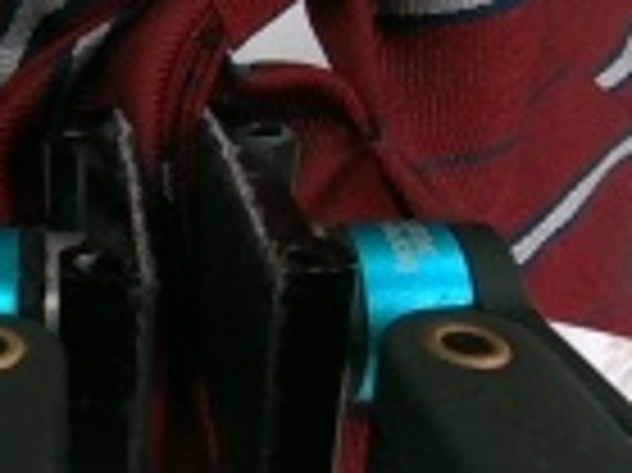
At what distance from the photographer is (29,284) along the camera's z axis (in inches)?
3.08

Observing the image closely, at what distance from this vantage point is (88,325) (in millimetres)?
78

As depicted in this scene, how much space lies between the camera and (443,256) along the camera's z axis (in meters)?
0.086

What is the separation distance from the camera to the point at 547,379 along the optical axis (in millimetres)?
72

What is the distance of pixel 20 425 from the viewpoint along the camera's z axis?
0.196ft

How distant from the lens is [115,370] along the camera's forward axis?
0.261 ft

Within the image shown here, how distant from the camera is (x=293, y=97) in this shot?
0.101 metres
